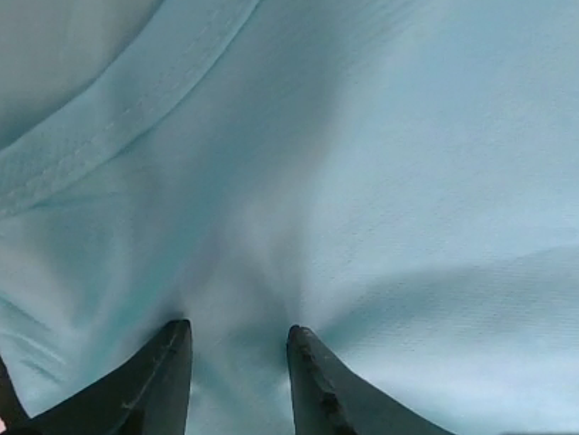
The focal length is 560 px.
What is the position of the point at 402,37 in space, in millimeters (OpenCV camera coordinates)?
(24, -38, 123)

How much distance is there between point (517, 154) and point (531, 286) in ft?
0.137

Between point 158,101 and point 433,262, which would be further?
point 433,262

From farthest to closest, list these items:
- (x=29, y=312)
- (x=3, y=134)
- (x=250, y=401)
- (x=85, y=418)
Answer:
(x=250, y=401) > (x=29, y=312) > (x=3, y=134) > (x=85, y=418)

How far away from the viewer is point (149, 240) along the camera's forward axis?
0.136 m

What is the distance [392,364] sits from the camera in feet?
0.526

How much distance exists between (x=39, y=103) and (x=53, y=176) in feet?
0.054

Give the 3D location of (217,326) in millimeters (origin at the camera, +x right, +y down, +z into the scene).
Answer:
(-20, 30, 149)

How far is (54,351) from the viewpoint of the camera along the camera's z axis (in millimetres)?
145

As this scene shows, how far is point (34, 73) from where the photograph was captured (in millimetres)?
115

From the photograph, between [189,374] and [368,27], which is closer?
[368,27]

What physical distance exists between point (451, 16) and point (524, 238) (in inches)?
2.50

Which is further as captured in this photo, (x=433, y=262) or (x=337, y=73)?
(x=433, y=262)

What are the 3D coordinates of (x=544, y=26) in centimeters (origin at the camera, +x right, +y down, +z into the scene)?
(5.5, -4.1, 12.7)

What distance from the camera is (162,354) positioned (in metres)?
0.111

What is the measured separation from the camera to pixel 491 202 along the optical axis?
146 mm

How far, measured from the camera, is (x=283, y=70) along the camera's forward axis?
0.401 feet

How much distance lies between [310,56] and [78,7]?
0.048 meters

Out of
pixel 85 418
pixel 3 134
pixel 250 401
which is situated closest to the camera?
pixel 85 418

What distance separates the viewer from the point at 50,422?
0.246 ft

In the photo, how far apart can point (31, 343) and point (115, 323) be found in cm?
2.5

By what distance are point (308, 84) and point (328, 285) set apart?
0.175 feet

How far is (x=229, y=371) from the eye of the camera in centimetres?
15.7
